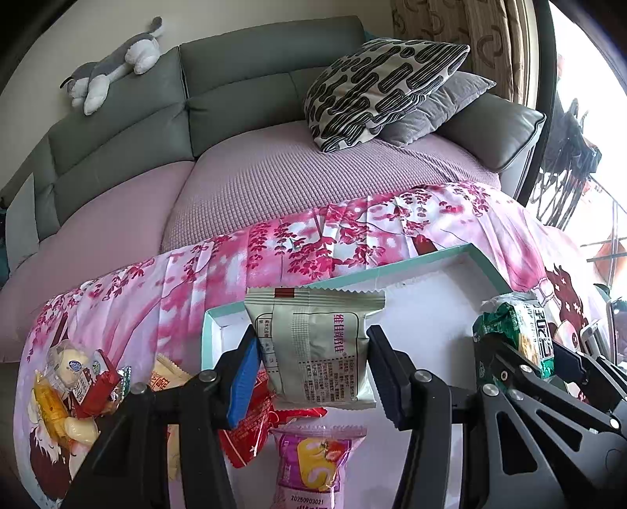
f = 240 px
line length the pink packet at (314, 466) to the grey packet at (318, 345) ... 8.5 centimetres
front-most of the pink packet at (314, 466), the point at (292, 99) ... the pink packet at (314, 466)
viewer distance to the grey packet at (318, 345) ... 10.3 centimetres
the point at (308, 366) distance to camera ... 10.5 centimetres
